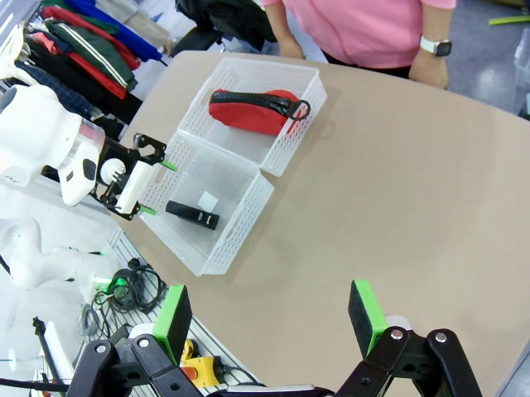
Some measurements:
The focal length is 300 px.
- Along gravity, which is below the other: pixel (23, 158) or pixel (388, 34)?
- Pixel (388, 34)
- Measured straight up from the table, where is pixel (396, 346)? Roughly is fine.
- 0.35 meters
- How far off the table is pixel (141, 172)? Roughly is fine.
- 0.24 meters
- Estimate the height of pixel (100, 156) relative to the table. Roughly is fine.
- 0.28 meters
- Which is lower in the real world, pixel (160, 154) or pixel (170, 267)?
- Pixel (170, 267)
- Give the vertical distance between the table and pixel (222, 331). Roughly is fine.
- 0.00 meters
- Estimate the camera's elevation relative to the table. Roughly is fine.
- 0.45 meters
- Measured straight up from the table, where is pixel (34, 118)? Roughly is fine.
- 0.40 meters
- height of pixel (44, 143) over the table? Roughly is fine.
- 0.37 meters
